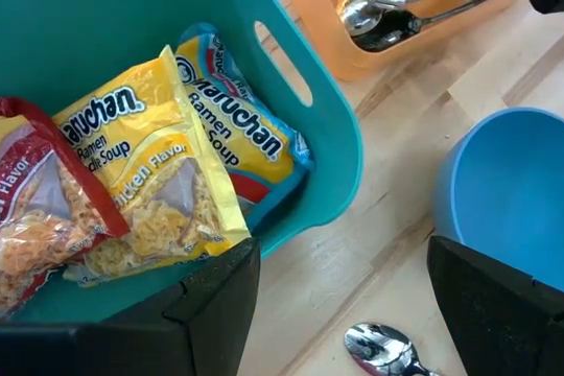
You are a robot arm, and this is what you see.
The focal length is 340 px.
What depth would a depth sensor at the camera report for the yellow ramen packet at [131, 126]? Reply in plain English. Answer: The camera is separated from the yellow ramen packet at [131, 126] by 187mm.
From the wrist cam's point of view, where is the snack bag at [261, 147] relative to the gripper's aim, horizontally and vertically? Reply in plain English. Answer: To center the snack bag at [261, 147] on the tool axis, the gripper moves 45mm to the left and 6mm up.
Tell me whether the jaws would still fall short of the metal spoon at [381, 350] once pushed 60mm along their axis. True or false? Answer: True
Would you need to slide right to line up with the metal spoon at [381, 350]? True or false? Answer: True
Where's the teal bin at [59, 45] relative to you, gripper frame, all three ways? Reply in plain English. Answer: The TCP reaches the teal bin at [59, 45] after a tool-frame translation of 158mm to the left, 68mm up and 113mm forward.
How far apart sideways are the gripper tips and the yellow ramen packet at [131, 126], and in what direction? Reply in plain English. Answer: Measured left/right from the fingertips, the yellow ramen packet at [131, 126] sits 112mm to the left.
